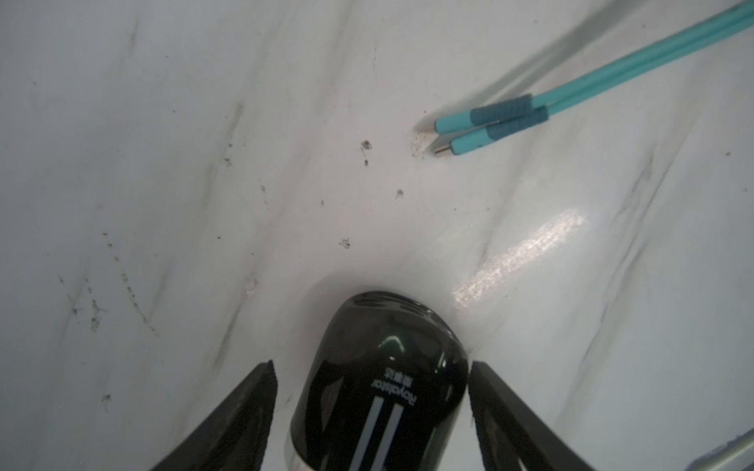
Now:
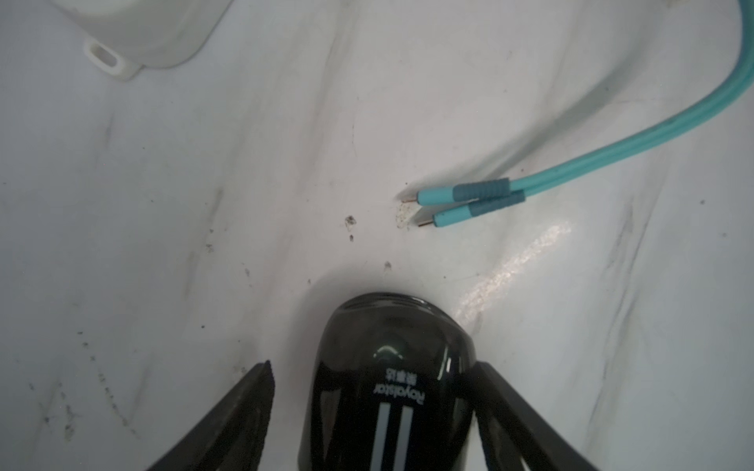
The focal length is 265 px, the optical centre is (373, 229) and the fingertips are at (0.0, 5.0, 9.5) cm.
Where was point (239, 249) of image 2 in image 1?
[256, 166]
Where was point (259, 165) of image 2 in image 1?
[280, 82]
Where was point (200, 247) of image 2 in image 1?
[219, 161]
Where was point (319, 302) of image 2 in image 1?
[330, 224]
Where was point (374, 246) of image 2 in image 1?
[388, 172]
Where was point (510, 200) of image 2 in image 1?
[532, 120]
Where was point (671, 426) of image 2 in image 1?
[661, 372]
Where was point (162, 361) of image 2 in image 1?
[180, 267]
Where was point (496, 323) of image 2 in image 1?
[500, 259]
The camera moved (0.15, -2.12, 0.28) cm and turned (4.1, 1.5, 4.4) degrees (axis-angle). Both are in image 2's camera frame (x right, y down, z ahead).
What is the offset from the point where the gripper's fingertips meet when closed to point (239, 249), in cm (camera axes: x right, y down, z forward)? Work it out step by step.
In image 1: (256, 166)
Lens distortion: small, but non-square pixels can throw off triangulation
Estimated depth: about 10.9 cm
Right of the camera = (x - centre x) * depth / focal length = (239 - 373) * 10.9 / 265 = -5.5 cm
Down from the camera = (y - centre y) * depth / focal length = (249 - 229) * 10.9 / 265 = 0.8 cm
Offset = (right, down, depth) - fingertips = (-5.5, 0.8, 10.9) - (0.0, 5.0, 9.5) = (-5.5, -4.2, 1.4) cm
Between the fingers? no
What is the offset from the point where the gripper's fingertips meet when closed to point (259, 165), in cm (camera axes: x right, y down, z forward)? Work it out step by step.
In image 1: (280, 82)
Lens distortion: small, but non-square pixels can throw off triangulation
Estimated depth: about 10.9 cm
Right of the camera = (x - centre x) * depth / focal length = (259 - 373) * 10.9 / 265 = -4.7 cm
Down from the camera = (y - centre y) * depth / focal length = (165 - 229) * 10.9 / 265 = -2.6 cm
Offset = (right, down, depth) - fingertips = (-4.7, -2.6, 10.9) - (0.0, 5.0, 9.5) = (-4.7, -7.6, 1.4) cm
Between the fingers? no
